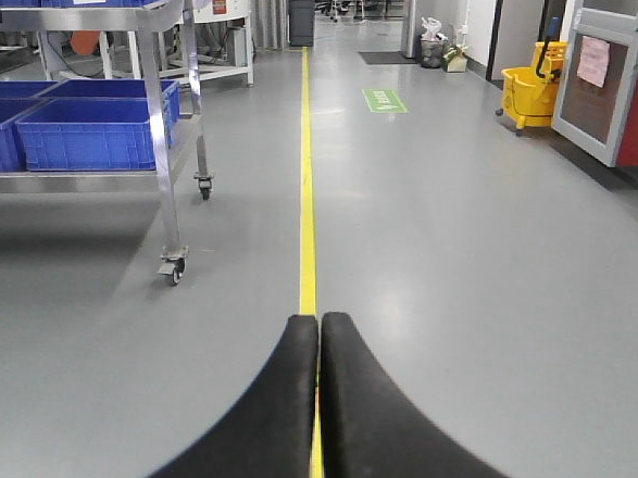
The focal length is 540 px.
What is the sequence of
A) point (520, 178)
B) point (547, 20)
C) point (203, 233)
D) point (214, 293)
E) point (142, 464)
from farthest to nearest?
point (547, 20), point (520, 178), point (203, 233), point (214, 293), point (142, 464)

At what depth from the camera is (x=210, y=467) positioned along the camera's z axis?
0.211 ft

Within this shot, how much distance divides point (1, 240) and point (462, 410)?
6.050ft

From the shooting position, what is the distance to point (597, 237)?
2.247 meters

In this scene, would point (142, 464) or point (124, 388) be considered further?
point (124, 388)

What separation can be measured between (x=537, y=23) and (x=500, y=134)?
186.1cm

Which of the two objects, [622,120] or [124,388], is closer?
[124,388]

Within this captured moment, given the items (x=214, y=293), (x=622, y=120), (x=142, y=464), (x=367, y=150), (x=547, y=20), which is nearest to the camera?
(x=142, y=464)

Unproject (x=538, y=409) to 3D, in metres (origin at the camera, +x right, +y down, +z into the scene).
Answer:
(0.558, 0.432, 1.394)

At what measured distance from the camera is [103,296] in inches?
71.59

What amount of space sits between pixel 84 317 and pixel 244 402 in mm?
1801

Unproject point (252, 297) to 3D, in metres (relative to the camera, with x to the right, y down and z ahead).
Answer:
(-0.223, 0.197, 1.824)

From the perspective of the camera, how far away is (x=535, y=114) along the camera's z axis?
131.78 inches

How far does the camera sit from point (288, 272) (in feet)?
6.453

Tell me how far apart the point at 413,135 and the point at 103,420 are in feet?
8.720

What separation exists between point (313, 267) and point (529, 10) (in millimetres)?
3835

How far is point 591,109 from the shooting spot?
2813 mm

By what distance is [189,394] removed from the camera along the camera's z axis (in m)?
1.421

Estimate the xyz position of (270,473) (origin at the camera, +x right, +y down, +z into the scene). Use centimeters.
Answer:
(-0.6, 2.7, 6.3)

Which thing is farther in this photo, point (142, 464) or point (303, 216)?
point (303, 216)

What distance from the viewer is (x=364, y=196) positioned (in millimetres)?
2591

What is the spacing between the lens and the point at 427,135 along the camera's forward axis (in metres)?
3.469

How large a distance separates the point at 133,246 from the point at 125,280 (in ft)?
0.843
